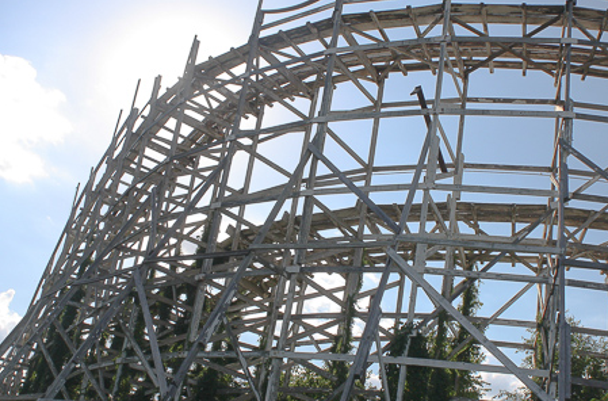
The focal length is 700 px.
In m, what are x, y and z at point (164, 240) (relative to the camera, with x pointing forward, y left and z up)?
(12.07, 2.37, -0.68)

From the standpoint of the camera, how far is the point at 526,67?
14.1 m

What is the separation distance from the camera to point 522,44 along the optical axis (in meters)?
12.7

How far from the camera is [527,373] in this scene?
9.27m

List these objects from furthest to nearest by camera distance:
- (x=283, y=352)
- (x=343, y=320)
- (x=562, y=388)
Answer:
(x=343, y=320)
(x=283, y=352)
(x=562, y=388)

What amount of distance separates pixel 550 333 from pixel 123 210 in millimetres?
10054

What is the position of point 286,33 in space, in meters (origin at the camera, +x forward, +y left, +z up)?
(14.89, 0.36, 3.49)

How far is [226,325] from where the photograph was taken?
1129 cm

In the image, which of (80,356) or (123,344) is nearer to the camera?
(80,356)

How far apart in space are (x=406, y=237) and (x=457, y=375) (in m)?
4.57

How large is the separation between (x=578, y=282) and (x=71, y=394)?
1048cm

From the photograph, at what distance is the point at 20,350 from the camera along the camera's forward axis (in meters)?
13.4

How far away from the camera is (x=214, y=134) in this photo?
58.8ft

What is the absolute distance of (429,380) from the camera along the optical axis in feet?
36.6

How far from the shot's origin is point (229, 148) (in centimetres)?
1348

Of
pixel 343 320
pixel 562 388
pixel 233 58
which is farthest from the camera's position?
pixel 233 58

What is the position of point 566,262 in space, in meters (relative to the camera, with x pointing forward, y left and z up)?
(9.50, -3.60, -0.84)

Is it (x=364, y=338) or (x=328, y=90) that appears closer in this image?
(x=364, y=338)

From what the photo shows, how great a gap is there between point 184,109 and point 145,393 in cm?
666

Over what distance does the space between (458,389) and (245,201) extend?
550 cm

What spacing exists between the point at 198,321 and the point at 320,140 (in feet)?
13.5

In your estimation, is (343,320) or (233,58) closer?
(343,320)

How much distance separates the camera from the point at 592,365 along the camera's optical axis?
1451 cm
